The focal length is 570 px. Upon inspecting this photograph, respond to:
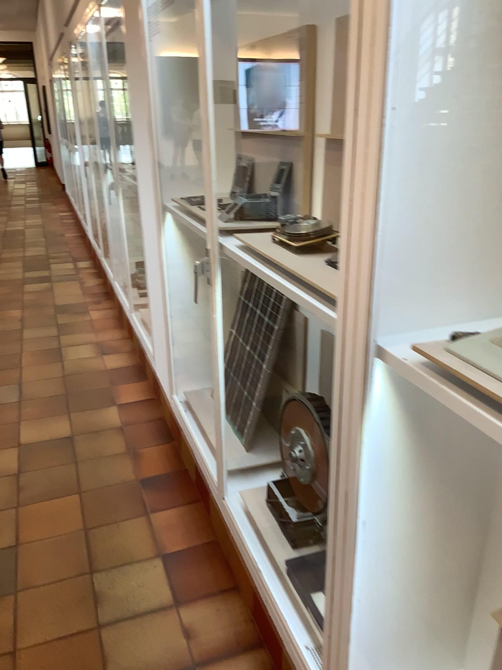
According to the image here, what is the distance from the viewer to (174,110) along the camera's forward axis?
2.55 metres

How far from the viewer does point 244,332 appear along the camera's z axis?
2510mm

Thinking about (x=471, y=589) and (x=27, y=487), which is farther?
(x=27, y=487)

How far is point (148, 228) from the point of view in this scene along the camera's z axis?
113 inches

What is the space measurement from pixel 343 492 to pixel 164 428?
1.97 meters

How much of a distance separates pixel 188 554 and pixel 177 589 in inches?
6.8

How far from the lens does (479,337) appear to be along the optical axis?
37.0 inches

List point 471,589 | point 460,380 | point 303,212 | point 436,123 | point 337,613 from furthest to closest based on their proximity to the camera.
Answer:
1. point 303,212
2. point 471,589
3. point 337,613
4. point 436,123
5. point 460,380

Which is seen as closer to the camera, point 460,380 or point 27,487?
point 460,380

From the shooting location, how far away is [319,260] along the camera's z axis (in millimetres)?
1403

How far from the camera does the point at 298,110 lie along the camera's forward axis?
73.4 inches

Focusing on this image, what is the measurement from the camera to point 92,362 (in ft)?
12.3

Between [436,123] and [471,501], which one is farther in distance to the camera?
[471,501]

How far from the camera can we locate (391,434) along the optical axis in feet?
3.62

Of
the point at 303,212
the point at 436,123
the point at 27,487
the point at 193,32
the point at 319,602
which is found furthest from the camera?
the point at 27,487

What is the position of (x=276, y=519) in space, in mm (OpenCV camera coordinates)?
(89, 642, 1988)

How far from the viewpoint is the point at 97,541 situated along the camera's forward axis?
2.19 meters

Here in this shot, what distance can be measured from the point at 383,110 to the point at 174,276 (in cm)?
194

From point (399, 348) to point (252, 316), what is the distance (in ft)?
4.73

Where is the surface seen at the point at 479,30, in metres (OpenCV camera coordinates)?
(0.36, -0.48, 0.89)

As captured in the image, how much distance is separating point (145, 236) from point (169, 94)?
2.32ft

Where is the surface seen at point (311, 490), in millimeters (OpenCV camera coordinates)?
(195, 503, 1853)

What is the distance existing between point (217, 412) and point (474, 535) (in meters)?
1.42
